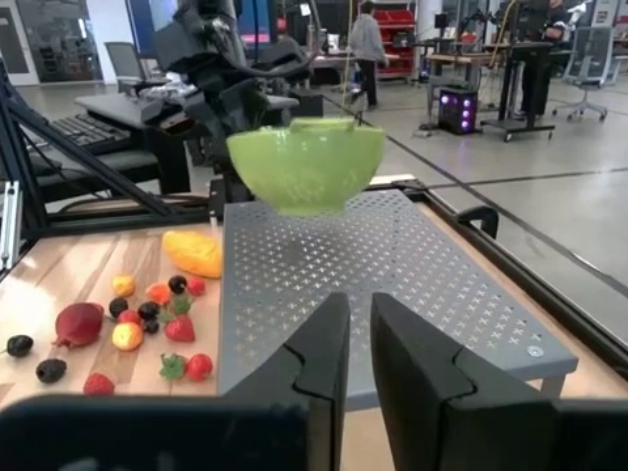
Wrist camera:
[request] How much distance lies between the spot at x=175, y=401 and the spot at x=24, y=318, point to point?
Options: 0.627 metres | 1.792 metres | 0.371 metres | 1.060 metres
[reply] 0.627 metres
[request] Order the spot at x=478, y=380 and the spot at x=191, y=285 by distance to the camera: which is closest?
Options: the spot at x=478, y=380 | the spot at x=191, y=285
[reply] the spot at x=478, y=380
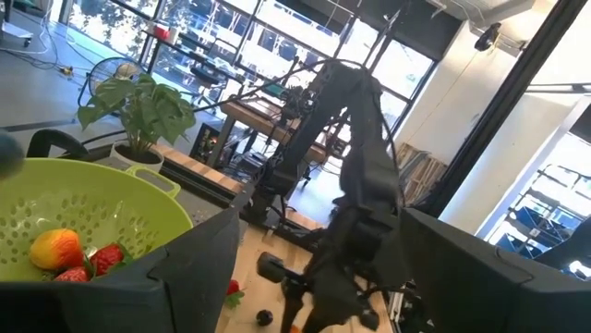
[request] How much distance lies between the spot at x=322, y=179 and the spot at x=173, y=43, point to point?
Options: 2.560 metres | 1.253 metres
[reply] 2.560 metres
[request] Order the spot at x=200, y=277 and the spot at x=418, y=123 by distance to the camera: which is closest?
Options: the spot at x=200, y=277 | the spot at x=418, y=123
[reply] the spot at x=200, y=277
